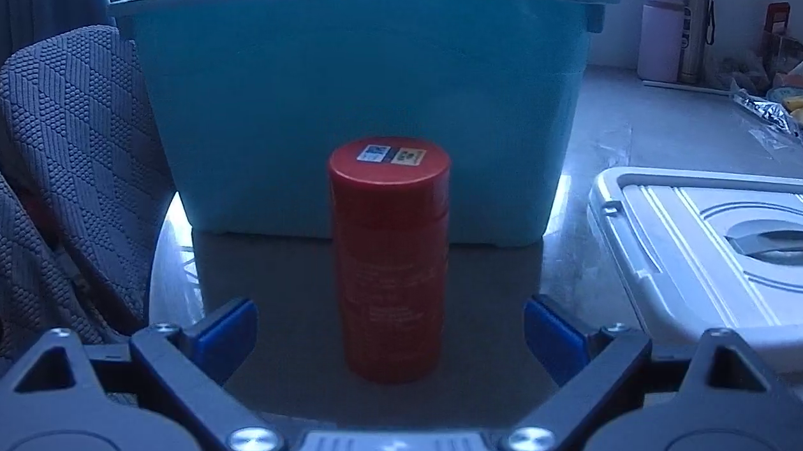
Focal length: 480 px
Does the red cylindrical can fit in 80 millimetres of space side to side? yes
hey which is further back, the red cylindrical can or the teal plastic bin the teal plastic bin
